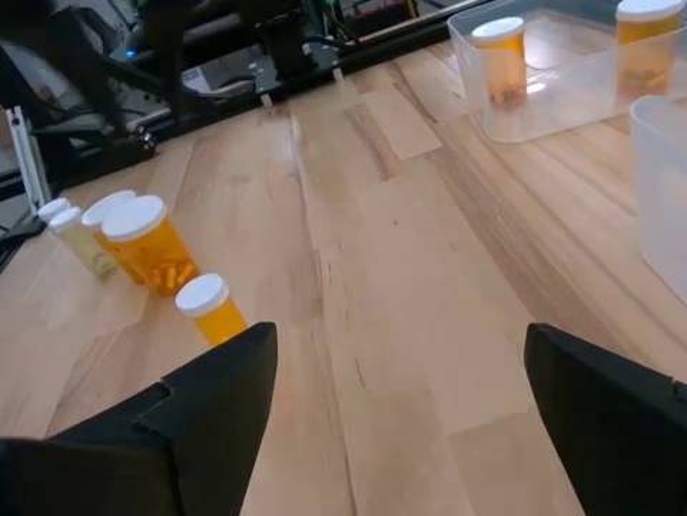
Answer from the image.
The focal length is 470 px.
The round white cap at pixel 202,295: how wide?
1) 3 cm 2) 6 cm
1
How much distance separates the camera from the round white cap at pixel 202,295?
1) 49 cm 2) 24 cm
2
